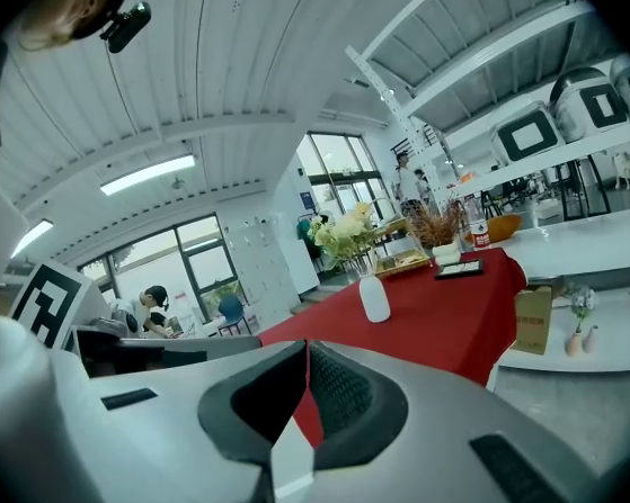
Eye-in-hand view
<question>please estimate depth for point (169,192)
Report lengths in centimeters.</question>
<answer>235.1cm</answer>
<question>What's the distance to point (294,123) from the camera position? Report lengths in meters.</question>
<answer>1.992m</answer>
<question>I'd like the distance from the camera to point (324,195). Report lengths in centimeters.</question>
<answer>456.3cm</answer>
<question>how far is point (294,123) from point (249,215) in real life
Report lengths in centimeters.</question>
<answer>197.8cm</answer>
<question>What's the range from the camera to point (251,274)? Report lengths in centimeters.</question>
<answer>287.5cm</answer>
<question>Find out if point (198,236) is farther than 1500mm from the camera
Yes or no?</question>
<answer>yes</answer>
